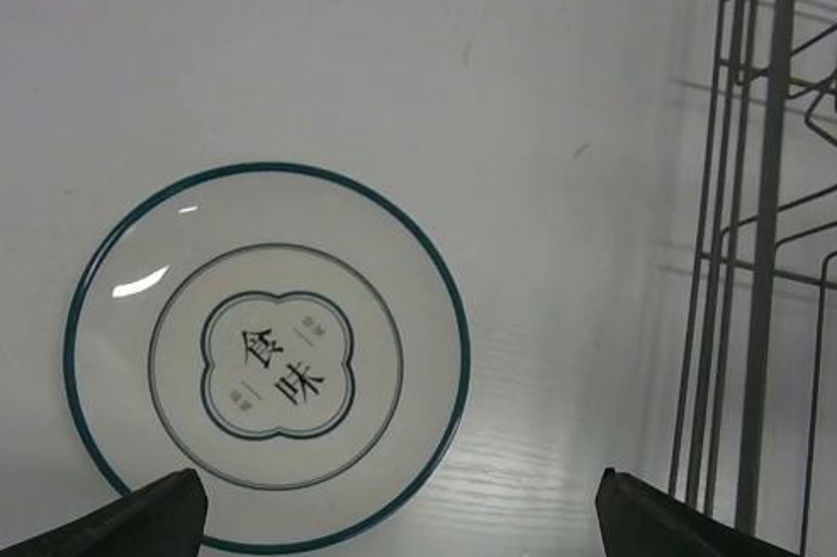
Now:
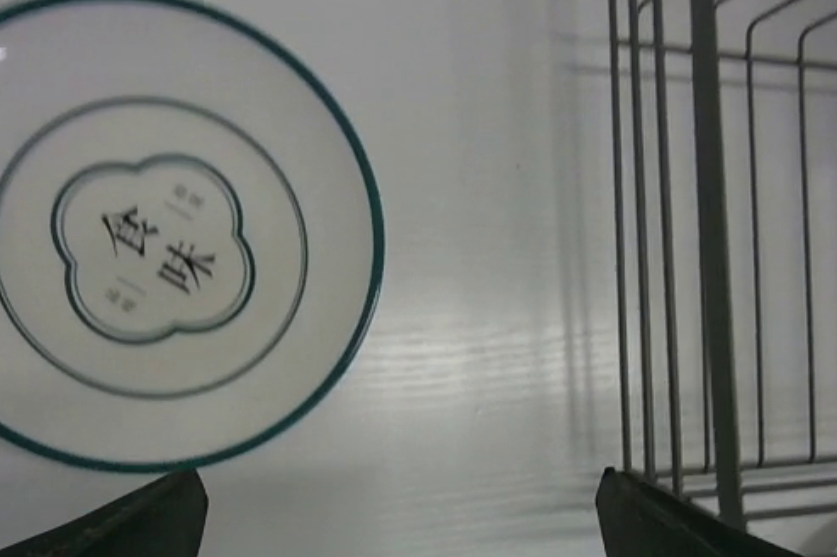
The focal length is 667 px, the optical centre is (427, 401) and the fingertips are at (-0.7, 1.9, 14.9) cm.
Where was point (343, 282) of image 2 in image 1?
[427, 415]
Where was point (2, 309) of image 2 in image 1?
[149, 393]
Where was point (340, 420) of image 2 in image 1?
[402, 539]
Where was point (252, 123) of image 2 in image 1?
[375, 274]
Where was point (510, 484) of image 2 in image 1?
out of view
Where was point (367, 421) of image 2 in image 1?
[424, 545]
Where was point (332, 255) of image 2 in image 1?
[421, 391]
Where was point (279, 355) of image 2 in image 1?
[361, 470]
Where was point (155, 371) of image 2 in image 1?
[255, 464]
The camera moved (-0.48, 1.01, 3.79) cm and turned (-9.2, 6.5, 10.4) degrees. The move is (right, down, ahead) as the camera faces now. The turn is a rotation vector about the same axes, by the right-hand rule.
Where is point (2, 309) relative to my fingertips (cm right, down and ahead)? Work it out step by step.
Match in image 1: (149, 393)
Lens distortion: small
Without the rotation = (149, 393) rotated by (9.2, -6.5, -10.4) degrees = (46, 343)
Parallax in x = 46 - 2 = 44 px
Pixels from centre = 46 - 427 = -381 px
Depth = (focal length * move right - pixels from centre * move ahead) / parallax = (667 * (-0.48) - (-381) * 3.79) / 44 = (-320.16 - (-1443.99)) / 44 = 1123.83 / 44 = 25.5 cm
Right of the camera: about -16.4 cm
Down from the camera: about -3.6 cm
Offset = (right, down, depth) - fingertips = (-16.4, -3.6, 25.5) - (-0.7, 1.9, 14.9) = (-15.7, -5.5, 10.6) cm
Is that point where the fingertips would close? no
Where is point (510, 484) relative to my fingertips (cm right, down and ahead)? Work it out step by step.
Match in image 1: out of view, so can't triangulate
Estimated depth: about 30.0 cm
Right of the camera = (x - centre x) * depth / focal length = (510 - 427) * 30.0 / 667 = 3.7 cm
Down from the camera = (y - centre y) * depth / focal length = (484 - 401) * 30.0 / 667 = 3.7 cm
Offset = (right, down, depth) - fingertips = (3.7, 3.7, 30.0) - (-0.7, 1.9, 14.9) = (4.4, 1.8, 15.1) cm
Is that point where the fingertips would close? no
